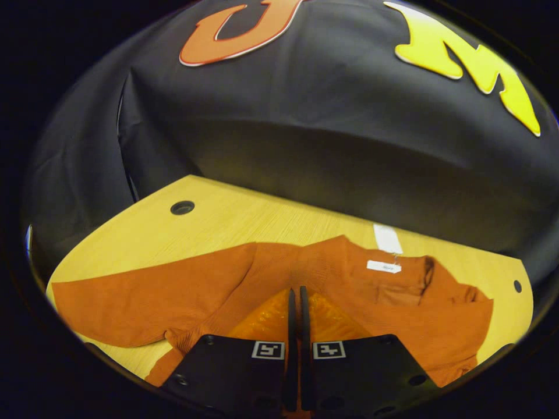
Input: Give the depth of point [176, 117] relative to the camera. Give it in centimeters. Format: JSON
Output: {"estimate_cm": 31.7}
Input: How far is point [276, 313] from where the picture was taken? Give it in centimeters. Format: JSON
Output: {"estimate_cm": 10.3}
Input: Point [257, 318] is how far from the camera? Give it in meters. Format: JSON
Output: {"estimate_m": 0.097}
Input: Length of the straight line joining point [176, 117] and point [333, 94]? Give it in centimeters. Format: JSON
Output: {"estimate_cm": 32.7}
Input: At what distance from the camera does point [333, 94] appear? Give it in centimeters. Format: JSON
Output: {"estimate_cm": 21.3}
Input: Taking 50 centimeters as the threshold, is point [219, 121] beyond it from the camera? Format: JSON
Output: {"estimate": false}
